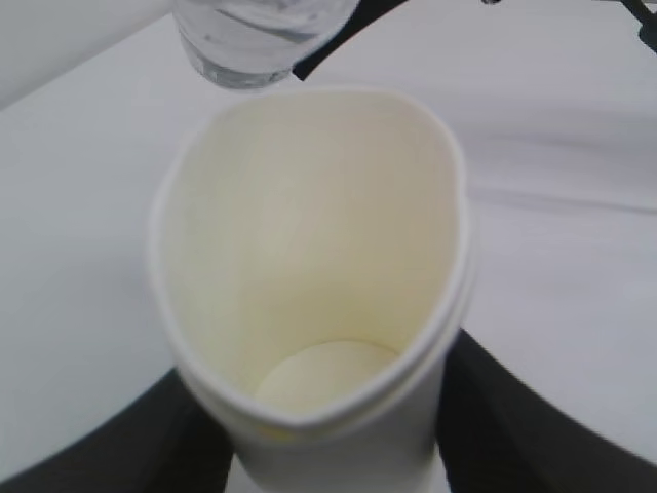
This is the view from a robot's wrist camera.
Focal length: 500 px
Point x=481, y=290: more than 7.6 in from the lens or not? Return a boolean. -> True
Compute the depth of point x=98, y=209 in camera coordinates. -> The camera is 0.289 m from point x=98, y=209.
